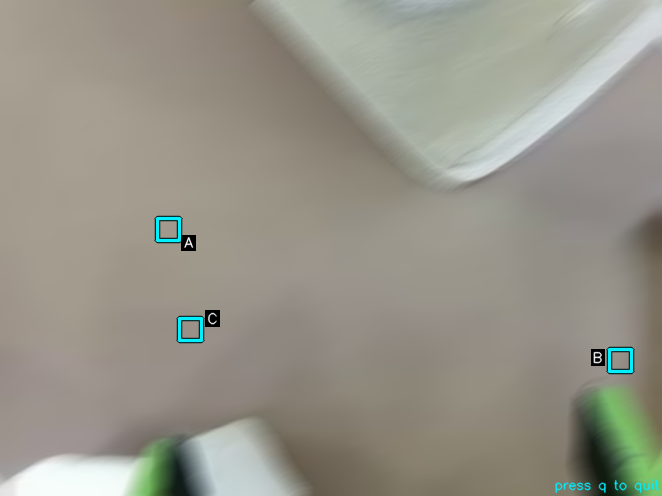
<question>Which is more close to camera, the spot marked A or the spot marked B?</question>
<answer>the spot marked B</answer>
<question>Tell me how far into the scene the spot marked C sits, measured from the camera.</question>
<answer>approximately 26 cm</answer>
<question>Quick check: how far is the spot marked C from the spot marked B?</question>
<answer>approximately 16 cm</answer>
